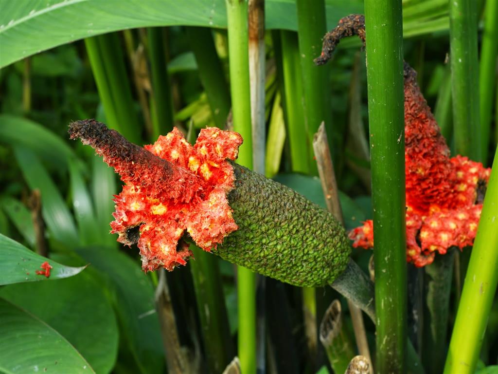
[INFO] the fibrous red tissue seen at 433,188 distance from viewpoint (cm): 66.0
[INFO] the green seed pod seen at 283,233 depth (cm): 57.3
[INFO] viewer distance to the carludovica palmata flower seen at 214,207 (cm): 54.1
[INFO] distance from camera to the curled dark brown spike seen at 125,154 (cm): 51.7
